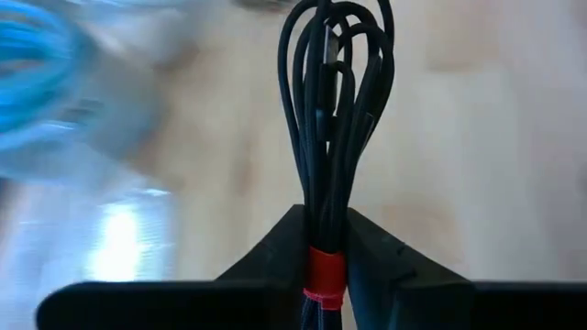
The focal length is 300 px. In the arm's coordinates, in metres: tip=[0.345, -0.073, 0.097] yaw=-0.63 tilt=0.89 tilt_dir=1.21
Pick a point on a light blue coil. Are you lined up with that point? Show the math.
Light blue coil: pixel (41, 42)
Going straight down, the gripper lands at: (323, 219)
Gap right in the image ≈ -0.284 m
Gap up in the image ≈ 0.221 m
Image right, in the arm's axes = (cos(yaw), sin(yaw)) = (cos(-0.63), sin(-0.63)) = (0.808, -0.589)
Image up, in the arm's axes = (-sin(yaw), cos(yaw)) = (0.589, 0.808)
Move = gap right × image right + gap up × image up = -0.284 × (0.808, -0.589) + 0.221 × (0.589, 0.808) = (-0.099, 0.346) m
Target = tip + move = (0.345, -0.073) + (-0.099, 0.346) = (0.246, 0.273) m
Distance to move = √((-0.099)² + 0.346²) = 0.360 m
Lined up (within 0.02 m)? 0.360 ≥ 0.02, so no
